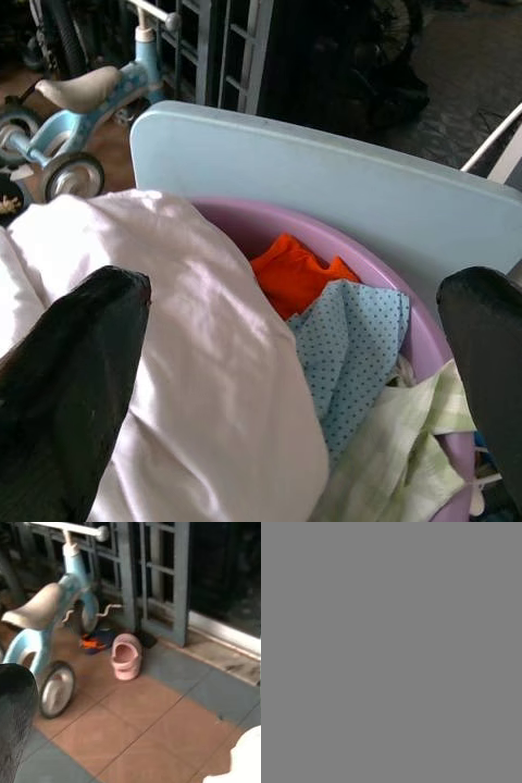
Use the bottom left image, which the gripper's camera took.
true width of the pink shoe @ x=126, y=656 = 0.098 m.
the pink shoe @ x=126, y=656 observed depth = 1.213 m.
